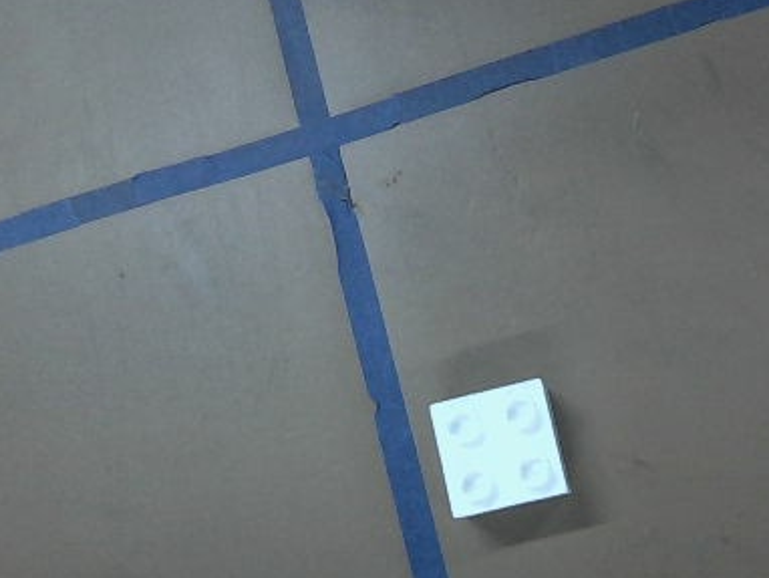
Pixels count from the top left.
How much is the width of the block?
a. 3.1 centimeters
b. 1.6 centimeters
a
Estimate the camera's range to the block.
a. 14.2 centimeters
b. 25.2 centimeters
c. 44.6 centimeters
d. 8.1 centimeters
b
